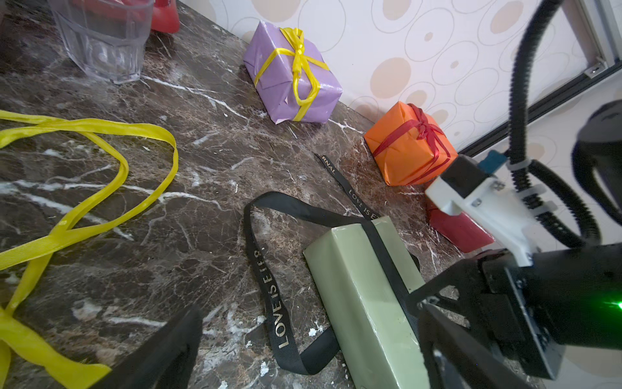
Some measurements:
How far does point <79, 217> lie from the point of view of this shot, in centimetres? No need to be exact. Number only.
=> 18
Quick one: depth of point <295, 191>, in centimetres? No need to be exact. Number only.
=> 33
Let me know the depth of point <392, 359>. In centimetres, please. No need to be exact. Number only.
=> 21
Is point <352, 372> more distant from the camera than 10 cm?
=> yes
